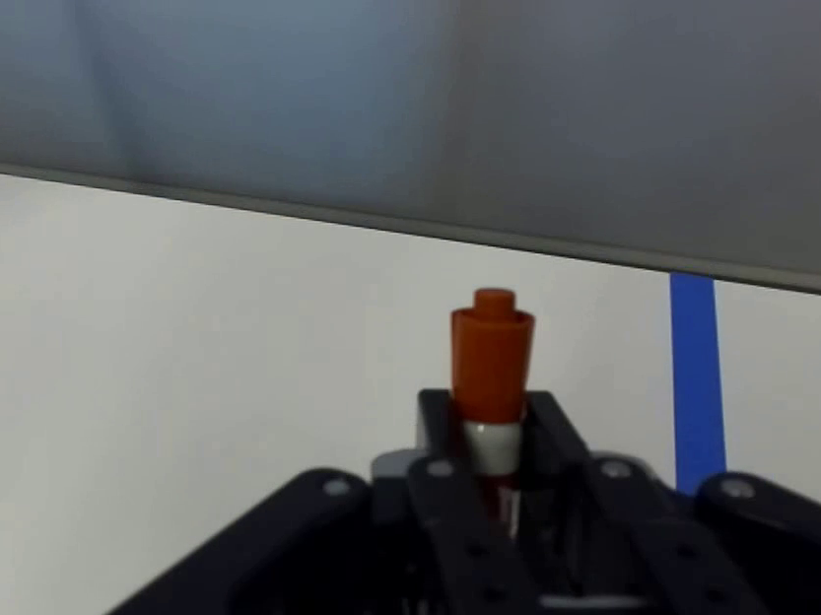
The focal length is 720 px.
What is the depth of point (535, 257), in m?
0.411
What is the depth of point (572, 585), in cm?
12.9
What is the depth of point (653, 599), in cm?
9.0
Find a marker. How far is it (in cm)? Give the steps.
Position in the image: (492, 328)
Opposite edges: (492, 288), (492, 488)
Size in the image = 488 − 288 = 200 px
Real size ≈ 4.3 cm
Depth = focal length × real size ÷ size in the image = 720 × 4.3 ÷ 200 = 15.5 cm
